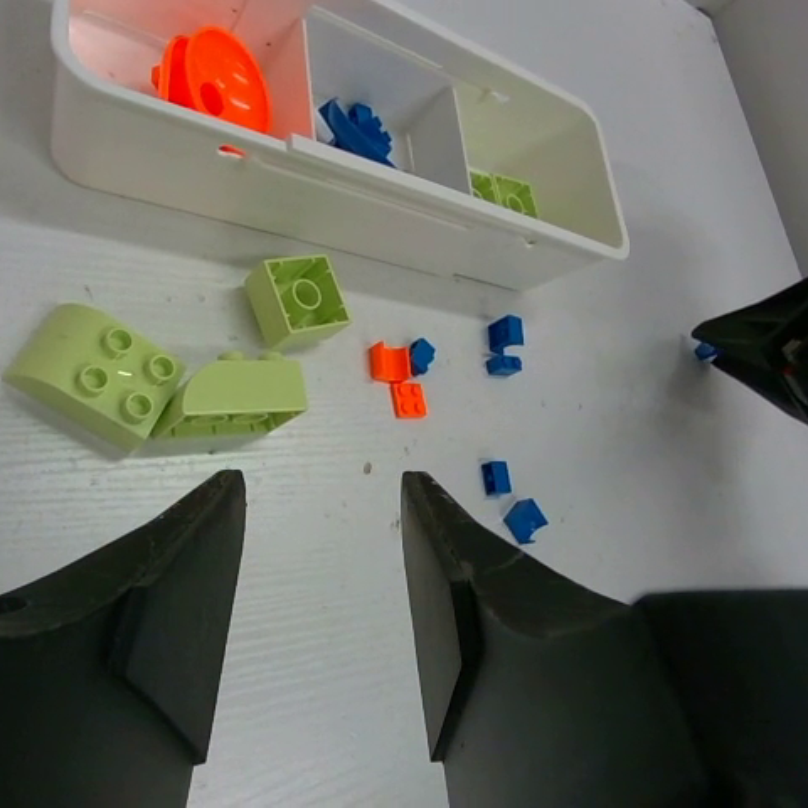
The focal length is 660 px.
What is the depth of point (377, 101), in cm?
33.1
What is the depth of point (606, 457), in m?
0.38
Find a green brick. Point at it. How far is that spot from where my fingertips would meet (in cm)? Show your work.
Where the fingertips would meet: at (331, 485), depth ~ 14.9 cm
Green brick: at (86, 366), depth ~ 20.9 cm
Ahead = object depth - fingertip depth = 20.9 - 14.9 = 6.0 cm
Right of the fingertips ~ -8.0 cm
Down from the fingertips ~ -3.1 cm
Total distance = sqrt(ahead**2 + right**2 + down**2) = sqrt(6.0**2 + (-8.0)**2 + (-3.1)**2) = 10.5 cm
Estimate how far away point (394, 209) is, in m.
0.27
